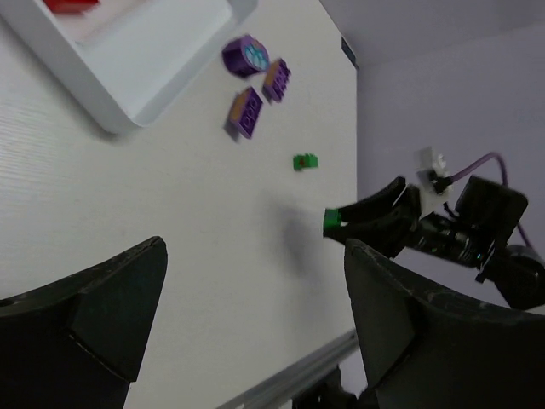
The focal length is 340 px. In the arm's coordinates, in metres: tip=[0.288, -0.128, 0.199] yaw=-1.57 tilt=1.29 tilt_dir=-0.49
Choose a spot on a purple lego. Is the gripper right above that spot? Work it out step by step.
Purple lego: at (244, 54)
Spot straight below the gripper: (47, 246)
Error right in the image ≈ 0.185 m
Error up in the image ≈ 0.236 m
Image right, in the arm's axes = (cos(yaw), sin(yaw)) = (cos(-1.57), sin(-1.57)) = (0.001, -1.000)
Image up, in the arm's axes = (-sin(yaw), cos(yaw)) = (1.000, 0.001)
Move = error right × image right + error up × image up = 0.185 × (0.001, -1.000) + 0.236 × (1.000, 0.001) = (0.236, -0.185) m
Target = tip + move = (0.288, -0.128) + (0.236, -0.185) = (0.524, -0.313) m
Length of the move = √(0.236² + (-0.185)²) = 0.300 m
Lined up (within 0.02 m)? 0.300 ≥ 0.02, so no
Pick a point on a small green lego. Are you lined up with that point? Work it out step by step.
Small green lego: at (301, 161)
Spot straight below the gripper: (47, 246)
Error right in the image ≈ 0.375 m
Error up in the image ≈ 0.148 m
Image right, in the arm's axes = (cos(yaw), sin(yaw)) = (cos(-1.57), sin(-1.57)) = (0.001, -1.000)
Image up, in the arm's axes = (-sin(yaw), cos(yaw)) = (1.000, 0.001)
Move = error right × image right + error up × image up = 0.375 × (0.001, -1.000) + 0.148 × (1.000, 0.001) = (0.148, -0.375) m
Target = tip + move = (0.288, -0.128) + (0.148, -0.375) = (0.436, -0.503) m
Length of the move = √(0.148² + (-0.375)²) = 0.403 m
Lined up (within 0.02 m)? 0.403 ≥ 0.02, so no
